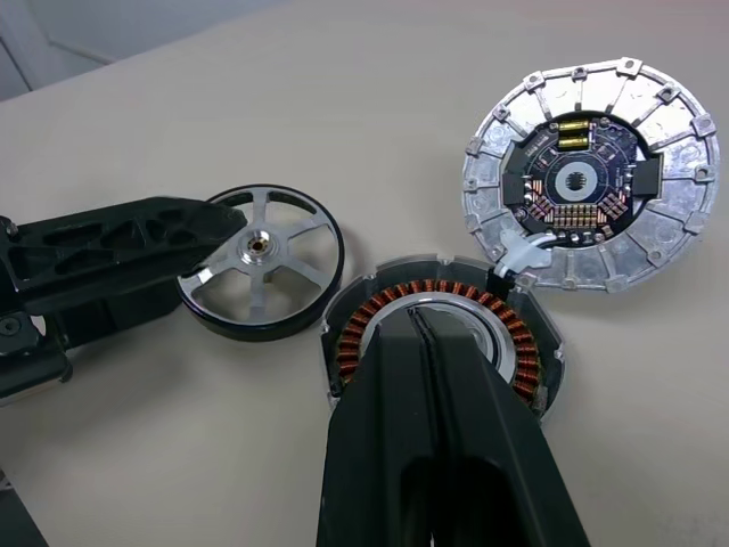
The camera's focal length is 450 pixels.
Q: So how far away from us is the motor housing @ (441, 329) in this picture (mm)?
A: Roughly 79 millimeters from the viewpoint.
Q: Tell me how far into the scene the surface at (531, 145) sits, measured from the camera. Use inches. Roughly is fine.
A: The depth is 7 inches.
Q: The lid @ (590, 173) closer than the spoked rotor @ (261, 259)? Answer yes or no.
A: yes
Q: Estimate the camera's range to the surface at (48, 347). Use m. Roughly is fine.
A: Estimated at 0.15 meters.
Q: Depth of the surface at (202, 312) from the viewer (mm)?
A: Looks like 198 millimeters.
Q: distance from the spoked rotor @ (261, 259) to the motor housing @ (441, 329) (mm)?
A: Estimated: 141 millimeters.
